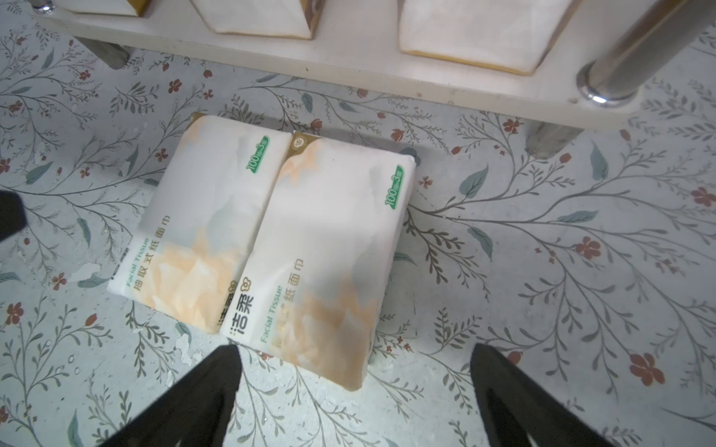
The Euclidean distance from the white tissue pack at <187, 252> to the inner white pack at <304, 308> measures 8.6 cm.
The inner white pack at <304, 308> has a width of 8.5 cm.
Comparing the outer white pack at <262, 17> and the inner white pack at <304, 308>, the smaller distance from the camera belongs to the inner white pack.
